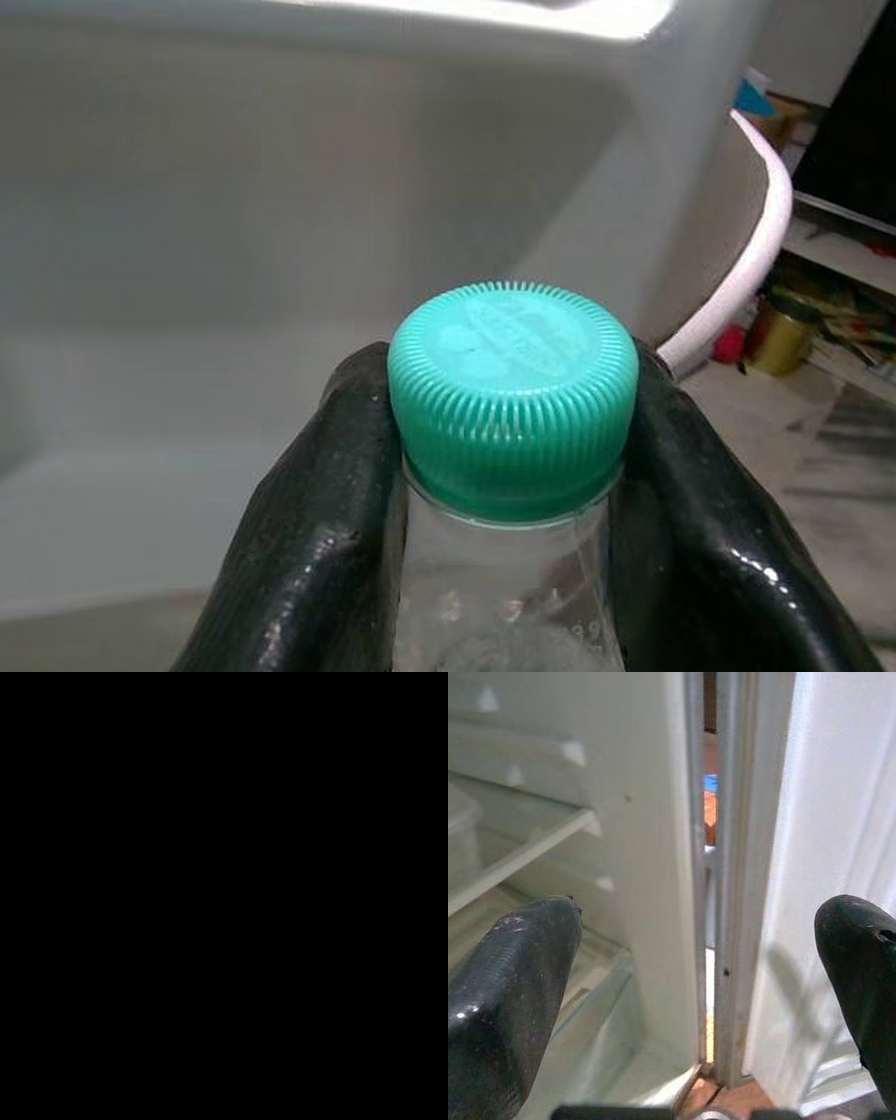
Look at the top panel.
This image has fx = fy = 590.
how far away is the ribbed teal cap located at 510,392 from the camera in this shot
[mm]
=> Around 64 millimetres
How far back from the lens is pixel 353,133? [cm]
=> Around 19.0 centimetres
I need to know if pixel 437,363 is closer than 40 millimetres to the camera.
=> Nope
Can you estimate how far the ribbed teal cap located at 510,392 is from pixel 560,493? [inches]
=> Around 0.5 inches
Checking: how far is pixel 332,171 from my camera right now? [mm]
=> Around 202 millimetres
